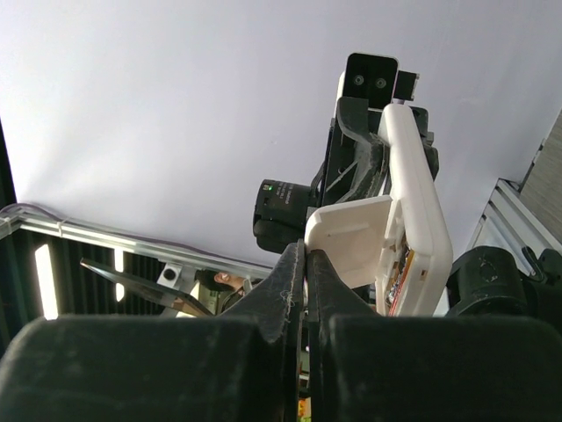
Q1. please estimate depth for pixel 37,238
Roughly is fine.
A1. It's roughly 275 centimetres from the lens.

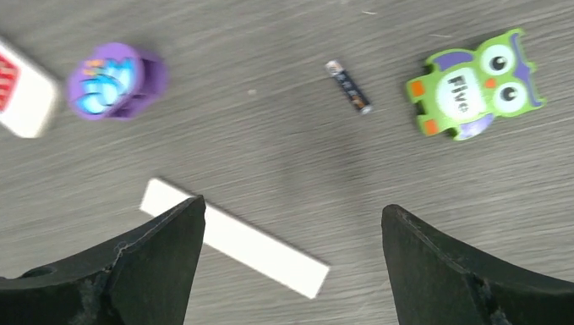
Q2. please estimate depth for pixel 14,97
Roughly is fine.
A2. It's roughly 29 centimetres from the lens.

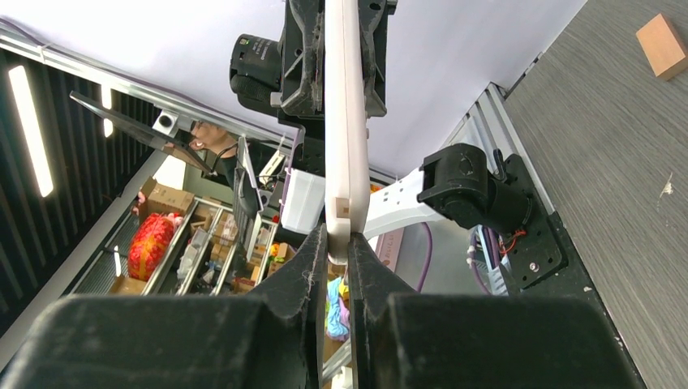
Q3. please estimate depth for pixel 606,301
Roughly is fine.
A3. It's roughly 33 centimetres from the lens.

